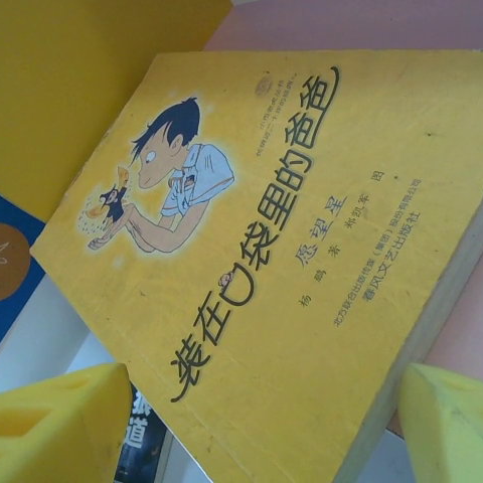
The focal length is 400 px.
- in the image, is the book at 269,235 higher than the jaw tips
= yes
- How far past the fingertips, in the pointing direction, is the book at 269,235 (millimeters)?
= 52
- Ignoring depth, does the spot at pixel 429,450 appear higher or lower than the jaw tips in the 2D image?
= lower
